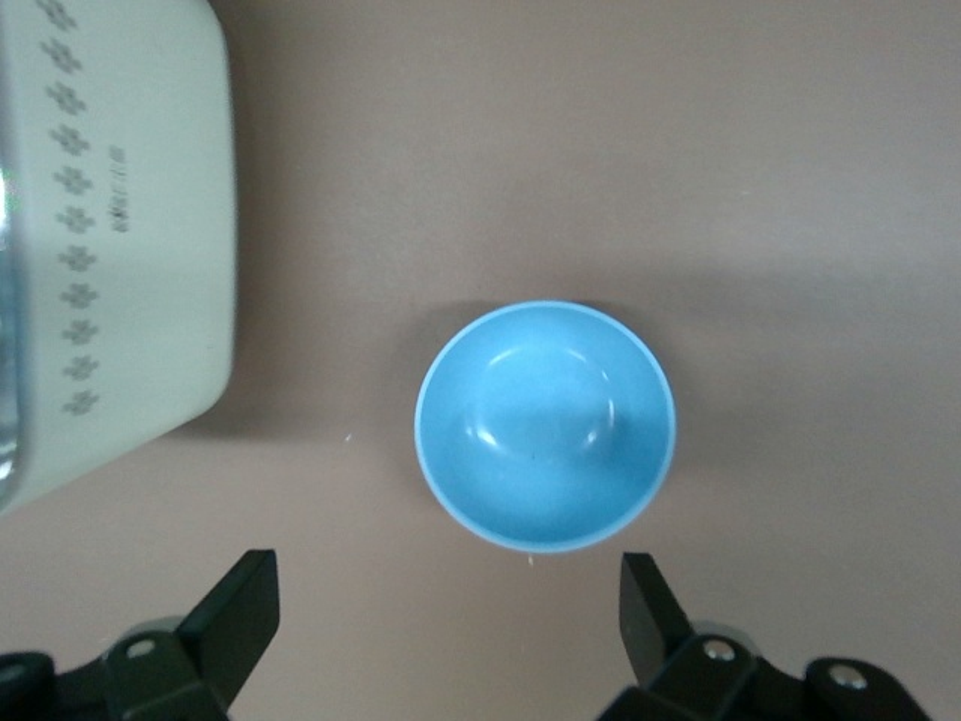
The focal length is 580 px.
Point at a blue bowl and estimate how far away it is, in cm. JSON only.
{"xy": [545, 427], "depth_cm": 33.8}
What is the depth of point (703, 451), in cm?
35.2
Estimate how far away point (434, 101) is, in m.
0.32
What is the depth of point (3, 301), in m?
0.18
